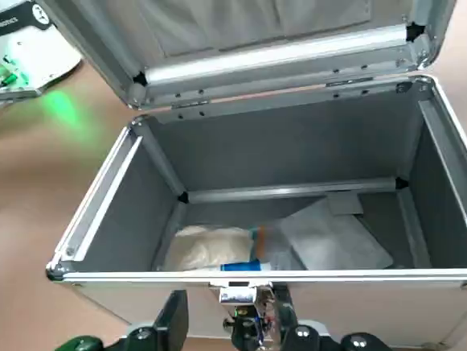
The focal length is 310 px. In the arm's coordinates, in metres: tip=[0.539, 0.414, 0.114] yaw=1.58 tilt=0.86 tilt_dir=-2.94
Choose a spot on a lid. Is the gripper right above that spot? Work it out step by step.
Lid: at (164, 52)
Where the gripper would land: (231, 303)
Gap right in the picture ≈ -0.054 m
Gap up in the picture ≈ 0.206 m
Picture right, in the arm's axes = (cos(yaw), sin(yaw)) = (cos(1.58), sin(1.58)) = (-0.009, 1.000)
Picture up, in the arm's axes = (-sin(yaw), cos(yaw)) = (-1.000, -0.009)
Move = gap right * picture right + gap up * picture up = -0.054 * (-0.009, 1.000) + 0.206 * (-1.000, -0.009) = (-0.206, -0.056) m
New position = tip + move = (0.539, 0.414) + (-0.206, -0.056) = (0.333, 0.358) m
Length of the move = sqrt((-0.206)^2 + (-0.056)^2) = 0.213 m
Lined up (within 0.02 m)? 0.213 >= 0.02, so no
